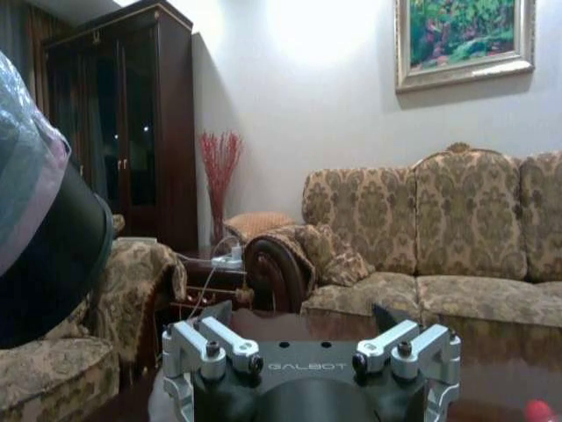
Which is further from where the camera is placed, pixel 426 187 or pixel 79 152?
pixel 79 152

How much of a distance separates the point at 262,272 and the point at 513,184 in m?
1.407

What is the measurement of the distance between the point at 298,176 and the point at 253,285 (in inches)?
39.82

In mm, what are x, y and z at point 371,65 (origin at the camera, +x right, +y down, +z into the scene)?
(640, -822, 2071)

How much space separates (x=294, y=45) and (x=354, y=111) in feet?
2.117

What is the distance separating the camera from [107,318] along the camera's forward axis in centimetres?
103.2

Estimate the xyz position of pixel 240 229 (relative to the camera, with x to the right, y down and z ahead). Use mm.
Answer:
(-289, 67, 1901)

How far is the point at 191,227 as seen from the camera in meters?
2.612

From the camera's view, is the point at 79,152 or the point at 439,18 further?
the point at 79,152

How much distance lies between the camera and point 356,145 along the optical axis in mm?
2128

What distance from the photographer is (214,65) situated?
258.9cm

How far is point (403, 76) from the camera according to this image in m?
1.980

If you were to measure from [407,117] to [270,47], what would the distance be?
1188 mm

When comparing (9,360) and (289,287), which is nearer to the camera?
(9,360)

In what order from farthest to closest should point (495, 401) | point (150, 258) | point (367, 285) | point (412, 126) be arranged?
1. point (412, 126)
2. point (367, 285)
3. point (150, 258)
4. point (495, 401)

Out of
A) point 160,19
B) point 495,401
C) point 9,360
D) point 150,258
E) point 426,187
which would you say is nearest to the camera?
point 495,401

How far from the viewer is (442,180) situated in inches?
65.68

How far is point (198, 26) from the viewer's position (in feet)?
8.652

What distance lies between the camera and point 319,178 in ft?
6.366

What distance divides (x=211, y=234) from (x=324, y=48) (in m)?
1.449

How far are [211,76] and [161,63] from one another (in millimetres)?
454

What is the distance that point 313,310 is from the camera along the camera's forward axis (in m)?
1.306

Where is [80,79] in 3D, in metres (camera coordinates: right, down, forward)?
(-1.956, -0.980, 2.714)
